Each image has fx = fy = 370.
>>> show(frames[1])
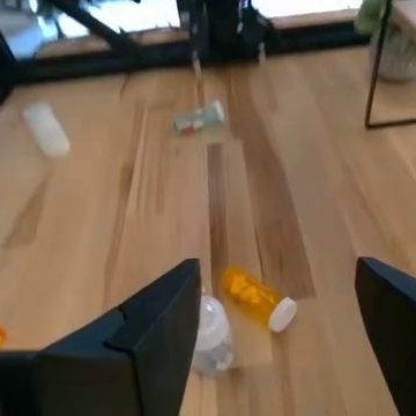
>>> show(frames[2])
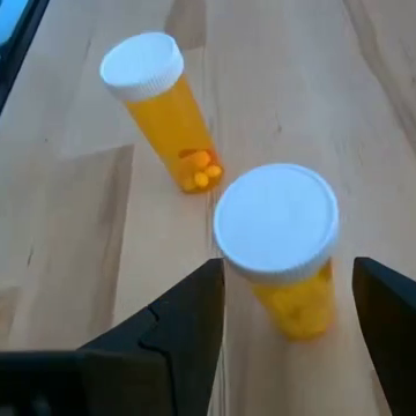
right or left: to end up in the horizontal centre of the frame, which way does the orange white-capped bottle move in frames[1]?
left
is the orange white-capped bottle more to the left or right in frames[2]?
left
